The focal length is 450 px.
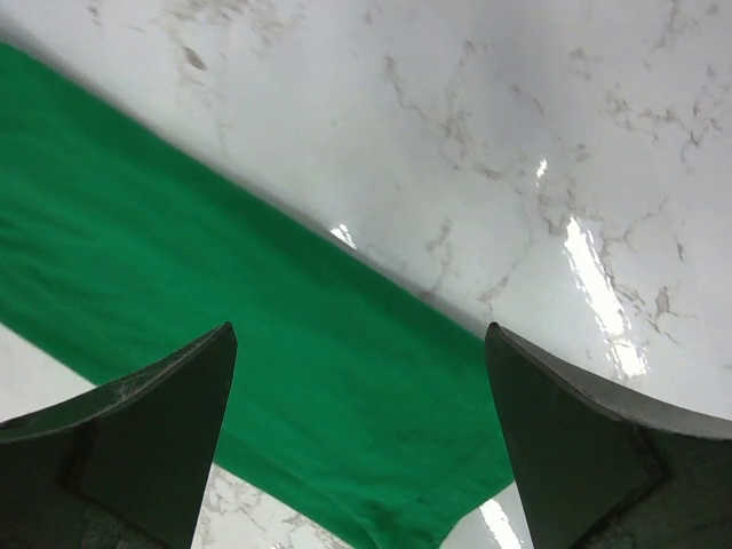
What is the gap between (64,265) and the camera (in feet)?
0.853

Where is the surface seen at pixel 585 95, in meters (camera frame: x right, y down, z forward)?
(0.082, -0.067, 0.164)

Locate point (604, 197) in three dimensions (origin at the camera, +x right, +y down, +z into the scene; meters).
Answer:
(0.093, -0.030, 0.172)

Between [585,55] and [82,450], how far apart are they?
0.613 feet

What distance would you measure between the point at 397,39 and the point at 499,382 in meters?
0.135

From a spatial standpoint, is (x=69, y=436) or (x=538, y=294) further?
(x=538, y=294)

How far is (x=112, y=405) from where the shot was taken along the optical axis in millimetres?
84

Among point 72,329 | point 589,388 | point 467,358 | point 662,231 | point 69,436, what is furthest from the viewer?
point 72,329

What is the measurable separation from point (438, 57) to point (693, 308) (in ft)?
0.464

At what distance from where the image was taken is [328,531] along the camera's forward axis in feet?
0.862

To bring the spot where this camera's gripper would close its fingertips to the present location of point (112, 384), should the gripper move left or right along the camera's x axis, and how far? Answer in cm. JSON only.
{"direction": "left", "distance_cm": 5.3}

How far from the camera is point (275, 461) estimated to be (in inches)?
10.19

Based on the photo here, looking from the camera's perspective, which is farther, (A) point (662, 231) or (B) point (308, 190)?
(B) point (308, 190)

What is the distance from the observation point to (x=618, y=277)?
0.591 feet

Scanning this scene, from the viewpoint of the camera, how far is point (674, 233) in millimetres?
170

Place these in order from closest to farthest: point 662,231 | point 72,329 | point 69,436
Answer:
point 69,436 < point 662,231 < point 72,329

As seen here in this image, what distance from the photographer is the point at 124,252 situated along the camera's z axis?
0.800 ft

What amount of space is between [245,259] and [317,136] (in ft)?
0.232

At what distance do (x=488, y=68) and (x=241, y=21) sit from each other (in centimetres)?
10.6

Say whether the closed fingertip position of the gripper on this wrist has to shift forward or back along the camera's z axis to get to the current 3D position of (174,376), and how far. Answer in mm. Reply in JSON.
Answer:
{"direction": "back", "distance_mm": 46}

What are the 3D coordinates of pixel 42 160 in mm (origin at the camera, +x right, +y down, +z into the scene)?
(-174, -62, 240)

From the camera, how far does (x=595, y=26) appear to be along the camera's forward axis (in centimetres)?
15.6

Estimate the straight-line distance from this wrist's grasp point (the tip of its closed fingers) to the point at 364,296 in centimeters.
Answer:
6.3

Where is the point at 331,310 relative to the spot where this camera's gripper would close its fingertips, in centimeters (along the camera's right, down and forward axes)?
(-1.4, -0.4, 6.9)

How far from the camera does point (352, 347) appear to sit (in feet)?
0.727

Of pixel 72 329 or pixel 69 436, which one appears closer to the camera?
pixel 69 436

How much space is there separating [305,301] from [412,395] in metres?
0.070
